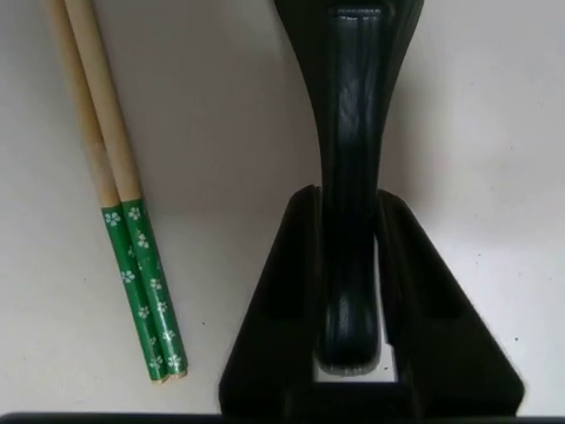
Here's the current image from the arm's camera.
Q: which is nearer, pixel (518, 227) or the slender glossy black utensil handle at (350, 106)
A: The slender glossy black utensil handle at (350, 106).
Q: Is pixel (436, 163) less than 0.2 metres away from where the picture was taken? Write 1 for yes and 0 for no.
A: 1
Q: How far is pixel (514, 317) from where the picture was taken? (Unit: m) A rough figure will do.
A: 0.16 metres.
